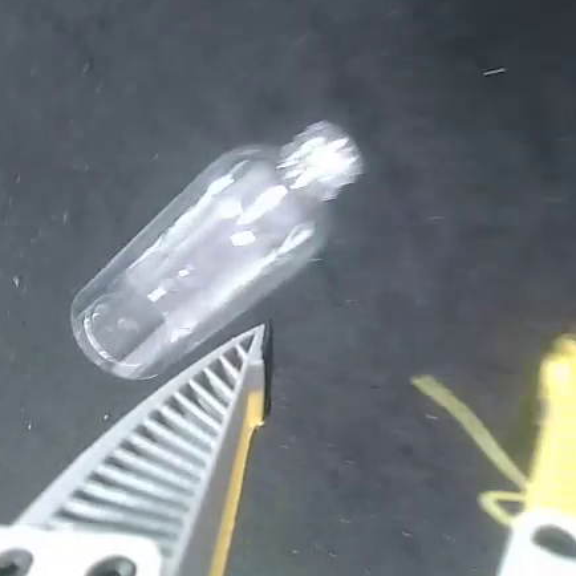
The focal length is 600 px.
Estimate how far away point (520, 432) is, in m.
0.207
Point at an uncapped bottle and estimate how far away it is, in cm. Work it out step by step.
Position in the image: (210, 248)
Edges: (173, 199), (265, 295)
Span in pixels = sqrt((265 - 173)^2 + (295 - 199)^2) = 133 px
Real span: about 5.0 cm
Depth = focal length * real span / span in pixels = 600 * 5.0 / 133 = 22.6 cm
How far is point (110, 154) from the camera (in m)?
0.233
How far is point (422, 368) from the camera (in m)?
0.213
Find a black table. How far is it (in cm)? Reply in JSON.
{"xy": [563, 149], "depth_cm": 17.3}
